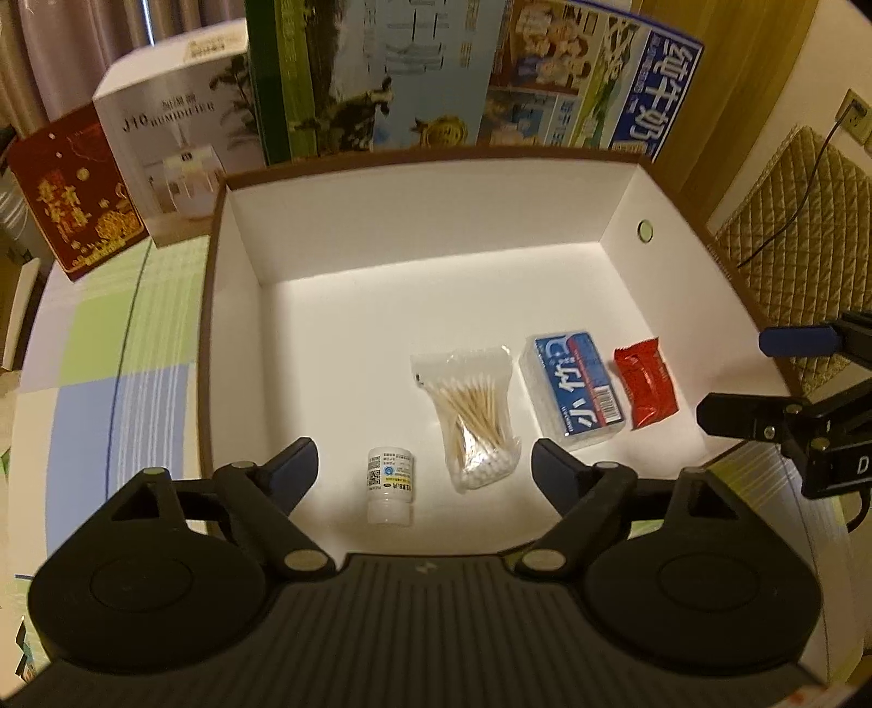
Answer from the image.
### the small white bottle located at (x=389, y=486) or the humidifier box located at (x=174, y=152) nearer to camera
the small white bottle

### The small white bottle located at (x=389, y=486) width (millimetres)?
~28 mm

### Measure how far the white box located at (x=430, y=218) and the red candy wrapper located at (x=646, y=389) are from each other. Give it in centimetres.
~21.6 cm

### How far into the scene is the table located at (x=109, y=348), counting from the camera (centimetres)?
~27.9 cm

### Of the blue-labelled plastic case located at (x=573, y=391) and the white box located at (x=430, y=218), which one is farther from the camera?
the white box

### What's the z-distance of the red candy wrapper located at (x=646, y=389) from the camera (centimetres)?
~28.1 cm

